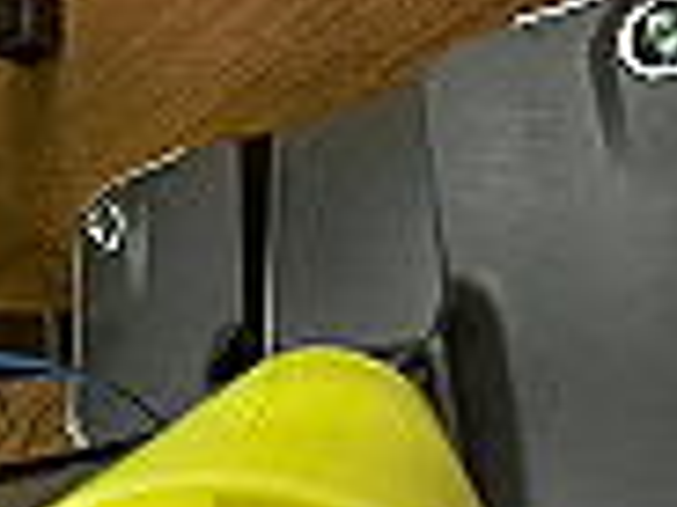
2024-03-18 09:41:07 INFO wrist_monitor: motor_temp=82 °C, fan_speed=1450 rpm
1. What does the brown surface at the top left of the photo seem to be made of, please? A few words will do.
Wood, or a wood-look material
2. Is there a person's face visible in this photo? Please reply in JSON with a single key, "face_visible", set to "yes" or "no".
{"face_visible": "no"}
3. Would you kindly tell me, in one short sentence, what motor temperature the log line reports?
The log line reports a motor temperature of 82 °C.
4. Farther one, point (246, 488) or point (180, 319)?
Looks like point (180, 319).
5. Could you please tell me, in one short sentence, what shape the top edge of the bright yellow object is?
The top edge of the yellow object is rounded.
